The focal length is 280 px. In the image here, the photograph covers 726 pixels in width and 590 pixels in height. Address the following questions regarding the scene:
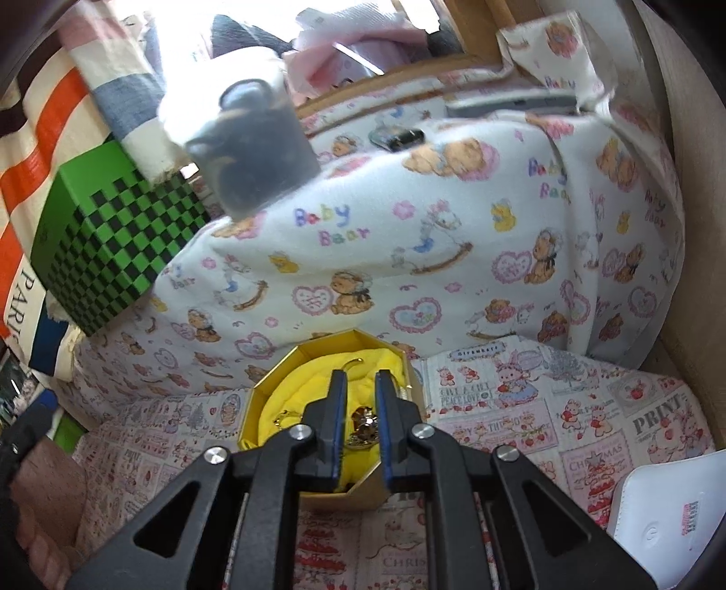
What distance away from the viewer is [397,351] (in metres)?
0.167

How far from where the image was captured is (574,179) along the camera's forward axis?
104mm

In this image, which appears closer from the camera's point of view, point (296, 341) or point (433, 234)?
point (433, 234)

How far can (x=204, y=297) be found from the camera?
185 mm

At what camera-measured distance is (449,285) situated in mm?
167

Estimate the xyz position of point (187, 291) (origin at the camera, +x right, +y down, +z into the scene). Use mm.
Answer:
(-133, -11, 183)

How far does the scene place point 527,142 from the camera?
106 mm

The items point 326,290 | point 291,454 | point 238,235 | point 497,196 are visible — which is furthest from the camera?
point 326,290

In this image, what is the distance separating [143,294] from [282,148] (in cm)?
16.9

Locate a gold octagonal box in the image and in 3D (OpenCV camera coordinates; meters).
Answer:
(318,359), at (-0.032, 0.039, 0.202)

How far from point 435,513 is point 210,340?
0.732 ft

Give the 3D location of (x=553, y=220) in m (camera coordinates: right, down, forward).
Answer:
(0.114, -0.051, 0.130)

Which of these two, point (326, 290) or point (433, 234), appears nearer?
point (433, 234)

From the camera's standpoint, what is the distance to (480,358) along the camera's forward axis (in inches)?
7.37

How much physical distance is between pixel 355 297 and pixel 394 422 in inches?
4.22

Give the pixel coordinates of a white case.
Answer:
(672,499)

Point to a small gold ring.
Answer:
[284, 415]

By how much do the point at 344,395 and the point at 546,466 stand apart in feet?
0.403

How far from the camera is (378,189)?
0.129 metres

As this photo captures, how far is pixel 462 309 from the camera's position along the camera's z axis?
0.181 m
